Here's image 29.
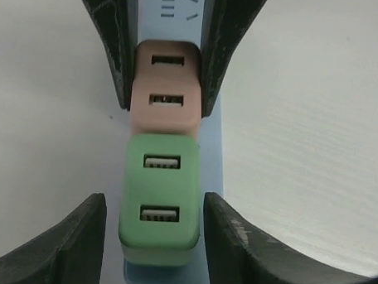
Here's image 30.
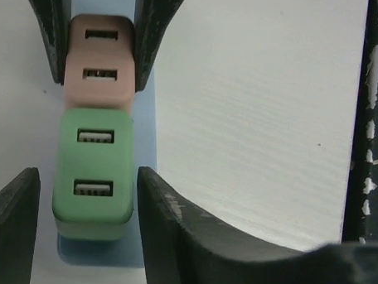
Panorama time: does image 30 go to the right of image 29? yes
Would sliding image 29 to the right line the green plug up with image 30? no
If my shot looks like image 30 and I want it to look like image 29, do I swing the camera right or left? left
